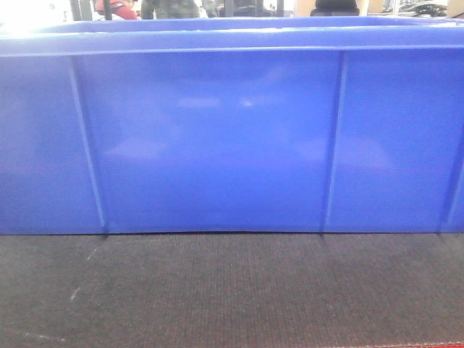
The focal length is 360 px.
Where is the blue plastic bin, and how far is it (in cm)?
(287, 125), 27.4 cm
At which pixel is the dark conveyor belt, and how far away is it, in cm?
(172, 288), 26.1 cm
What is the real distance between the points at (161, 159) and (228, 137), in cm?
5.7
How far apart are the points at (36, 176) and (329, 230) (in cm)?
25.7
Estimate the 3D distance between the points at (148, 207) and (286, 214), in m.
0.119
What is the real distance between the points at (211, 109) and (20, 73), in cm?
14.4
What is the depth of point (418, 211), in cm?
30.7
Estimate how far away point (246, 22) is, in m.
0.552
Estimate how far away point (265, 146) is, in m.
0.281
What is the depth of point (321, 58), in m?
0.256
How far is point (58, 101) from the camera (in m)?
0.275
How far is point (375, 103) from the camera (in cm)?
27.1
